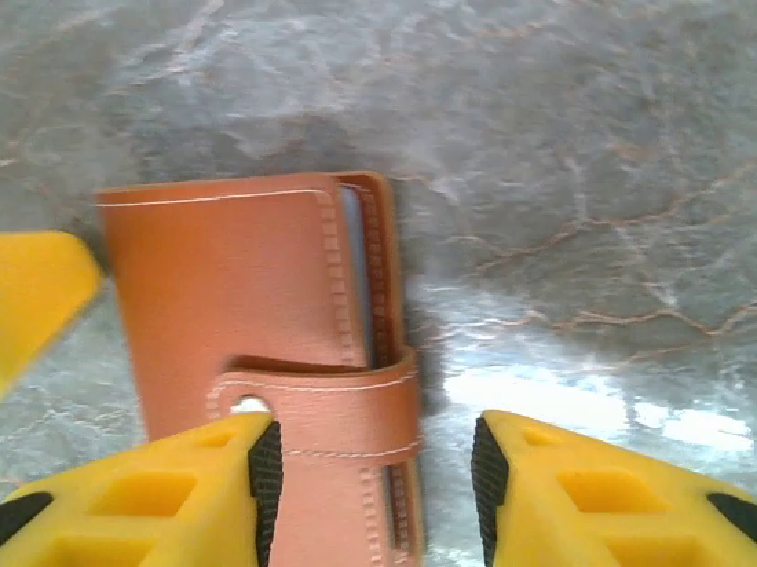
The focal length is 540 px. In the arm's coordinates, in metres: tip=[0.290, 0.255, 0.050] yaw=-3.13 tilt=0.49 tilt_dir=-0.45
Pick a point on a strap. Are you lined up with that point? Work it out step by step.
Strap: at (358, 416)
Spot straight below the gripper: (441, 353)
Error right in the image ≈ -0.012 m
Error up in the image ≈ -0.009 m
Image right, in the arm's axes = (cos(yaw), sin(yaw)) = (cos(-3.13), sin(-3.13)) = (-1.000, -0.012)
Image up, in the arm's axes = (-sin(yaw), cos(yaw)) = (0.012, -1.000)
Move = error right · image right + error up · image up = -0.012 · (-1.000, -0.012) + (-0.009) · (0.012, -1.000) = (0.012, 0.009) m
New position = tip + move = (0.290, 0.255) + (0.012, 0.009) = (0.302, 0.264) m
Distance to move = √(0.012² + 0.009²) = 0.015 m
Lined up (within 0.02 m)? 0.015 < 0.02, so yes
